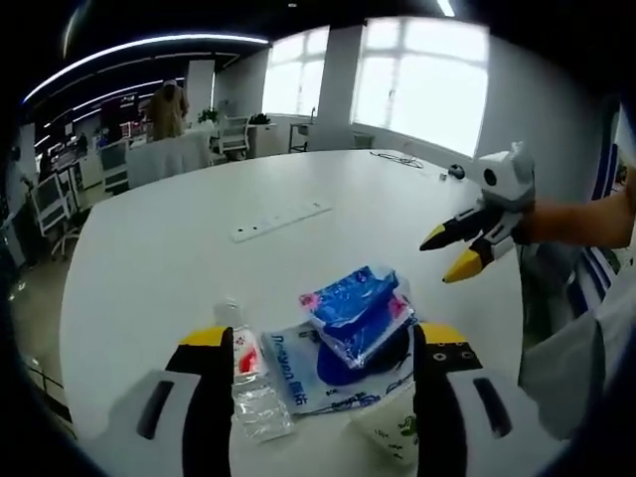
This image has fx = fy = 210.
Need depth of the spot at pixel (197, 311) from the camera. In metres, please.
0.245
What is the distance between the camera and the spot at pixel (406, 108) in metres?
2.077
What's the camera's distance to the spot at pixel (224, 251) in metres?
0.360
How much more remote from the camera is the spot at pixel (205, 259) than the spot at pixel (248, 304) in metres?
0.061
Give the depth of the spot at pixel (441, 88) relative to the camera. In metres, please.
1.663
